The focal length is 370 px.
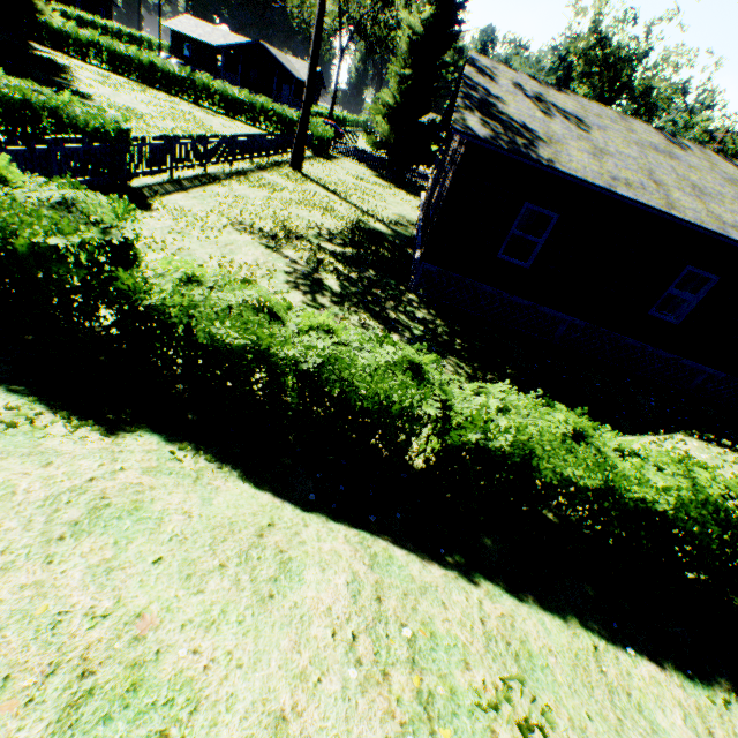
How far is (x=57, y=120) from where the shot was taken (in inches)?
400

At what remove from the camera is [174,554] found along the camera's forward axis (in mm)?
2936

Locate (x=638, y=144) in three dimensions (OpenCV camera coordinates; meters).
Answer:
(8.18, -6.81, 11.21)

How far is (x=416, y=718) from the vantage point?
2371 mm

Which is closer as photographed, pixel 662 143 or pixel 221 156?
pixel 662 143

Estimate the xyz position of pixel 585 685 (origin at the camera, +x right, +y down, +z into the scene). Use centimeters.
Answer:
(224, 328, 382)

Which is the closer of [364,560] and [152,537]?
[152,537]

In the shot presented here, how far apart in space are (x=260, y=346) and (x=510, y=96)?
11.3 meters

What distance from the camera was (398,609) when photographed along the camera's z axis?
3369 mm

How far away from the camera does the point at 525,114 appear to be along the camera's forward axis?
1011 centimetres

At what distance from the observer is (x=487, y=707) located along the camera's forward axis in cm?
266

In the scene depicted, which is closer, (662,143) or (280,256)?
(280,256)

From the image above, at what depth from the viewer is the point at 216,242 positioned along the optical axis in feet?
33.5

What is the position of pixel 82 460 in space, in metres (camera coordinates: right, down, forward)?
(-2.77, 0.89, 3.56)

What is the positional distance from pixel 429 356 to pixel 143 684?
4159mm

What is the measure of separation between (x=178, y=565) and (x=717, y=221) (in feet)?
42.6

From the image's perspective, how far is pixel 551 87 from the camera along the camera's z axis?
1252cm

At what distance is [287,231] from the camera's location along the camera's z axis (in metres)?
12.9

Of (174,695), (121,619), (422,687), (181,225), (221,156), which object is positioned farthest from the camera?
(221,156)

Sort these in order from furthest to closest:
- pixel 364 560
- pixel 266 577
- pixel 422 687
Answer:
pixel 364 560, pixel 266 577, pixel 422 687

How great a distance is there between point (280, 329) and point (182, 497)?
2.16 m

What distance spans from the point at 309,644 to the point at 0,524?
2.41 metres

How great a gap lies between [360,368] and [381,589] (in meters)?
2.41
